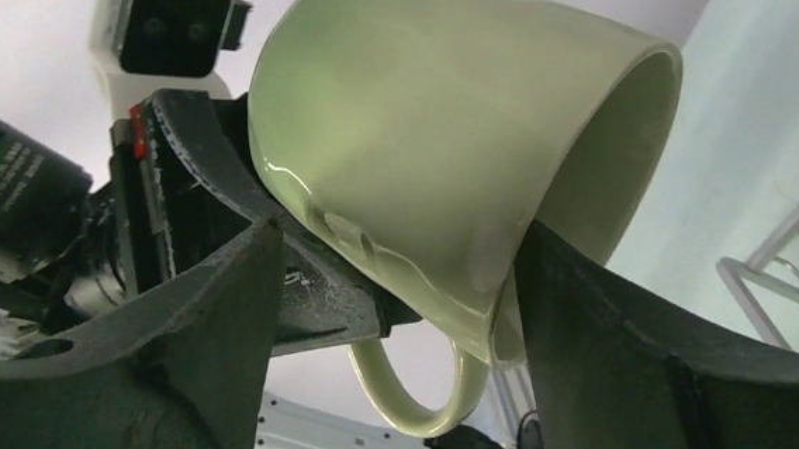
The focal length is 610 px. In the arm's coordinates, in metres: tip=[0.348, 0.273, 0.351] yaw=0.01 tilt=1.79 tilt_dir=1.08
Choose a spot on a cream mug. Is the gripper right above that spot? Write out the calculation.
Cream mug: pixel (463, 107)
Where the gripper would land: (398, 226)
Gap right in the picture ≈ 0.038 m
Gap up in the picture ≈ -0.018 m, after correcting for the viewing angle (in raw pixels, the point is above the landing spot)
Picture right, in the arm's axes = (cos(yaw), sin(yaw)) = (cos(0.01), sin(0.01)) = (1.000, 0.010)
Picture up, in the arm's axes = (-sin(yaw), cos(yaw)) = (-0.010, 1.000)
Move = gap right × picture right + gap up × picture up = 0.038 × (1.000, 0.010) + (-0.018) × (-0.010, 1.000) = (0.038, -0.018) m
New position = tip + move = (0.348, 0.273) + (0.038, -0.018) = (0.386, 0.255) m
Distance to move = √(0.038² + (-0.018)²) = 0.042 m
Lined up (within 0.02 m)? 0.042 ≥ 0.02, so no
